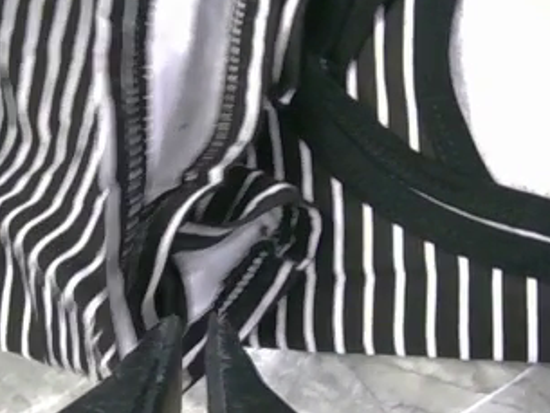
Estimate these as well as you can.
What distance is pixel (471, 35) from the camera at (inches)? I'd say 8.9 in.
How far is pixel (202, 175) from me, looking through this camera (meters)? Approximately 0.205 m.
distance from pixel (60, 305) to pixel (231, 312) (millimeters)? ~59 mm
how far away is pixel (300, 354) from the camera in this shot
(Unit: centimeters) 23.8 cm or so.
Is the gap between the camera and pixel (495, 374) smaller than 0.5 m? Yes
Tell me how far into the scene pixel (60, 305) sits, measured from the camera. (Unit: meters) 0.233 m, roughly.
